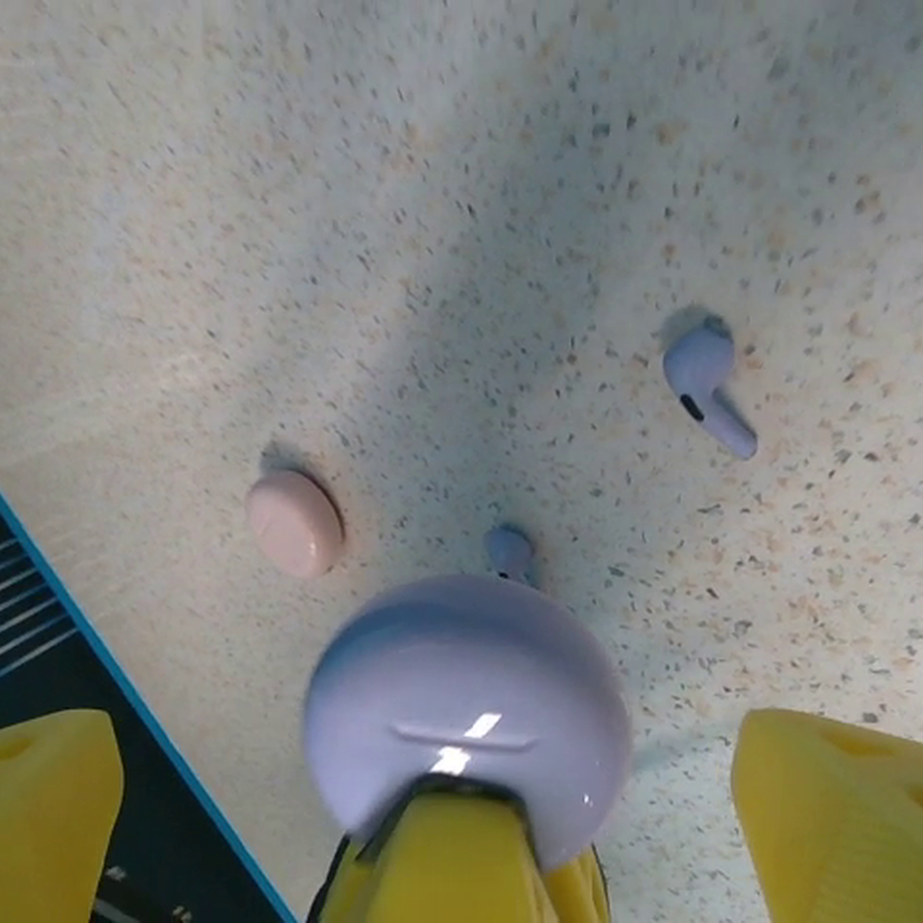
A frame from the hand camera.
<question>I want to know the distance between the gripper fingertips and the purple earbud.</question>
<answer>approx. 117 millimetres</answer>
